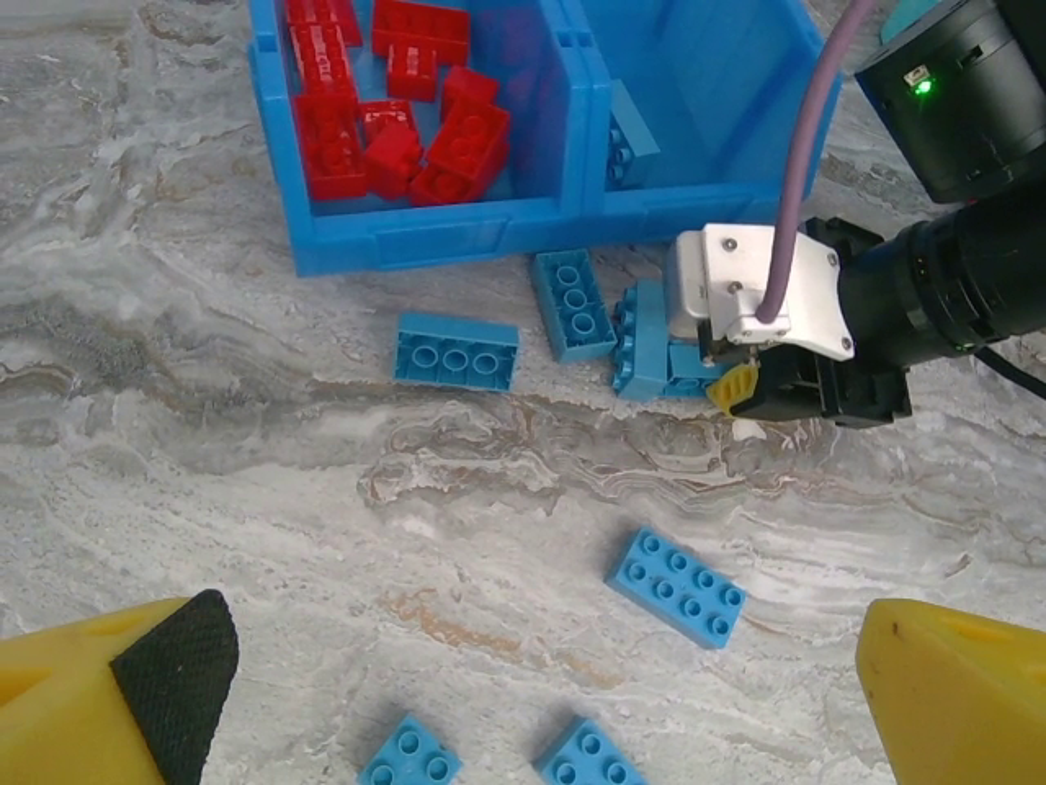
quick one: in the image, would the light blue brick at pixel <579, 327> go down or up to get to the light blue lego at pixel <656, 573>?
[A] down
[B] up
[A] down
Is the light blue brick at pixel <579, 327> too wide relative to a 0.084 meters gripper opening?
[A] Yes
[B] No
[B] No
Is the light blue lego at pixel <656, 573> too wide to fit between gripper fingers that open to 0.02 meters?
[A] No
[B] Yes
[B] Yes
